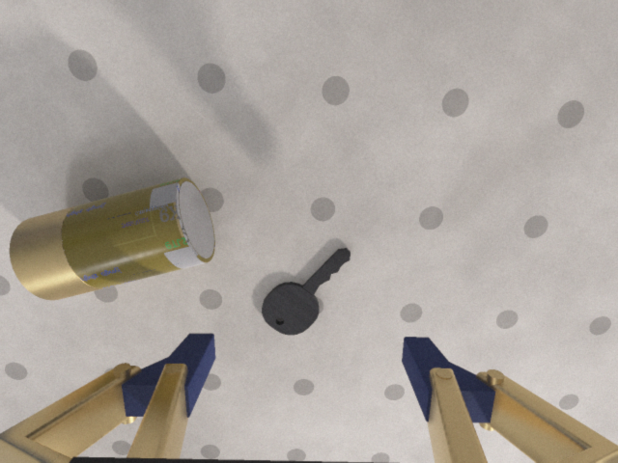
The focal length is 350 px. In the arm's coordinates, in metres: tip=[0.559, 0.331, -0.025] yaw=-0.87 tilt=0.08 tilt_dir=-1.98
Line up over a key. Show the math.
Key: pixel (299, 298)
Spot straight below the gripper: (307, 302)
Offset right in the image ≈ -0.004 m
Offset up in the image ≈ 0.002 m
Image right, in the arm's axes = (cos(yaw), sin(yaw)) = (cos(-0.87), sin(-0.87)) = (0.645, -0.764)
Image up, in the arm's axes = (-sin(yaw), cos(yaw)) = (0.764, 0.645)
Move = offset right × image right + offset up × image up = -0.004 × (0.645, -0.764) + 0.002 × (0.764, 0.645) = (-0.001, 0.004) m
Target = tip + move = (0.559, 0.331) + (-0.001, 0.004) = (0.558, 0.335) m
Distance to move = √((-0.001)² + 0.004²) = 0.004 m
Lined up to begin with (within 0.02 m)? 0.004 < 0.02, so yes
